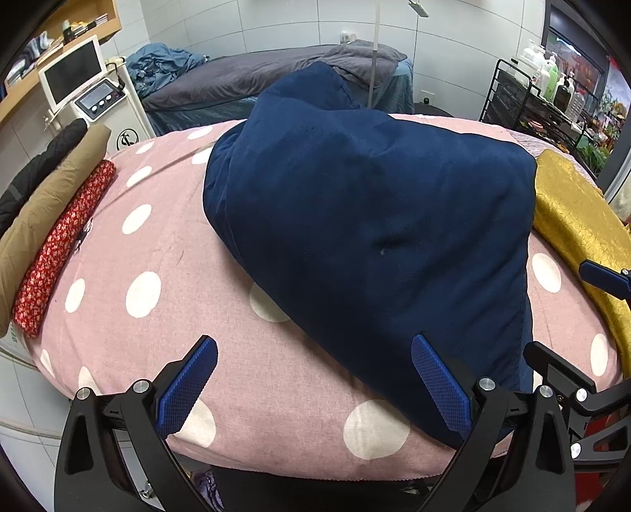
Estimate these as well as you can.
Between the polka-dot cover at (130, 252) and the folded navy garment at (370, 236), which is nearer the lens?
Answer:
The folded navy garment
From where this photo was taken, how far away is point (427, 114)?
Answer:
1000 mm
what depth is point (247, 85) at
Answer:
878 mm
For point (447, 93) and point (155, 275), which is farther from the camera?
Answer:
Point (447, 93)
What distance is point (493, 190) from the camera at?
Answer:
149 mm
distance camera point (441, 430)
Answer:
171 mm
